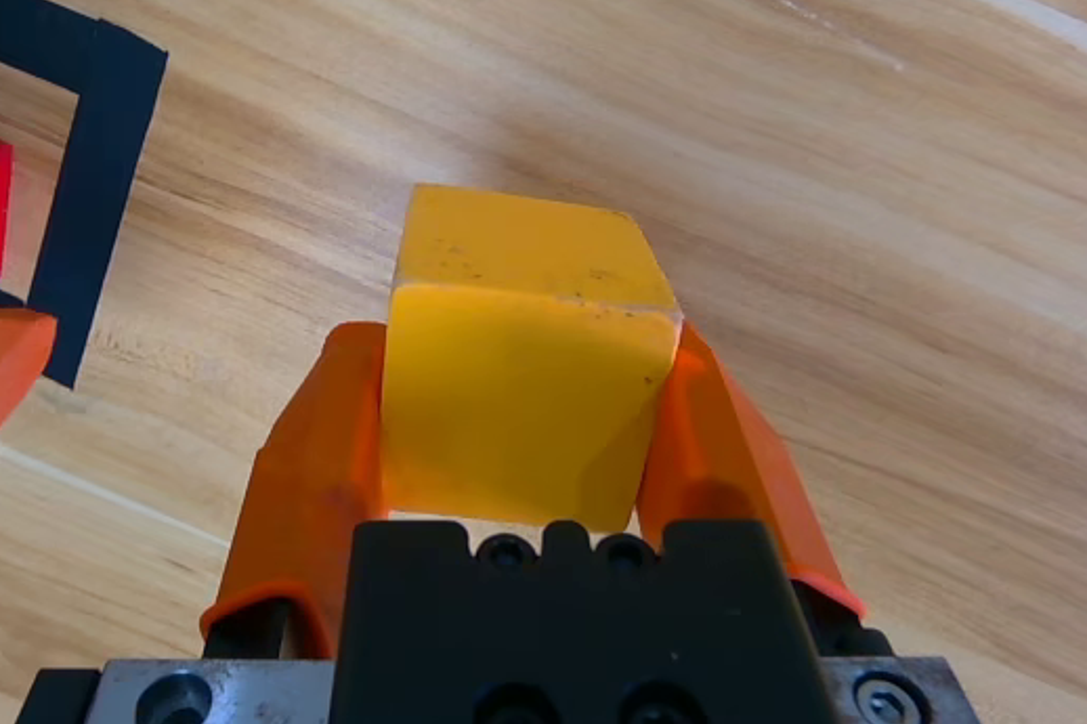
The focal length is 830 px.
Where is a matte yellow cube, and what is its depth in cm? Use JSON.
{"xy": [536, 320], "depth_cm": 11.8}
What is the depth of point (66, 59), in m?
0.212
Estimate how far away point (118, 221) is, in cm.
22.3
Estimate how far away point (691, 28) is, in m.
0.194
